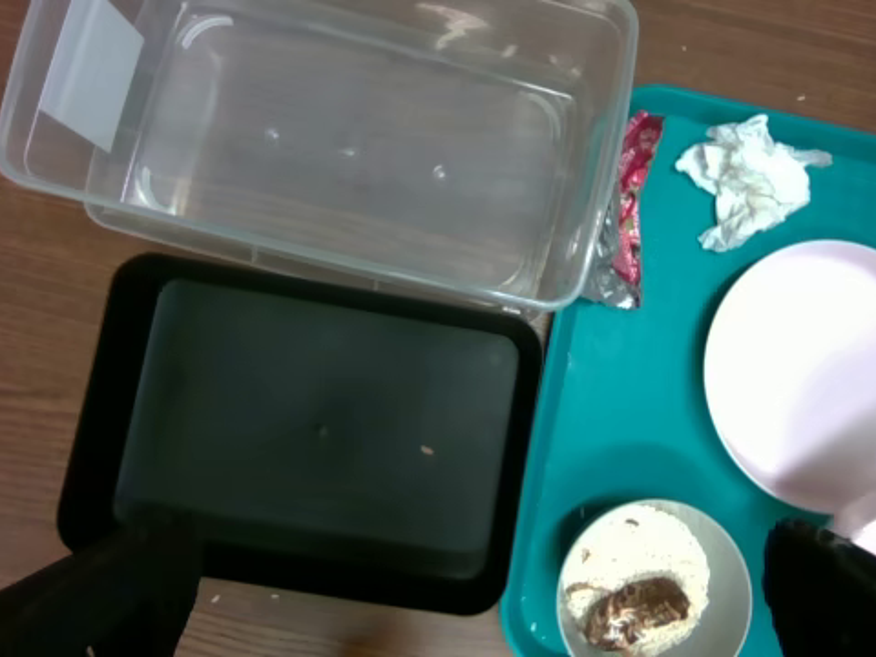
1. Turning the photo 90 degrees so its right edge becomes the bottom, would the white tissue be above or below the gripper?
below
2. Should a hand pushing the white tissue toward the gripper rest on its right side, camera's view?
yes
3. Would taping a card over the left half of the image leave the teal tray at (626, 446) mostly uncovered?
yes
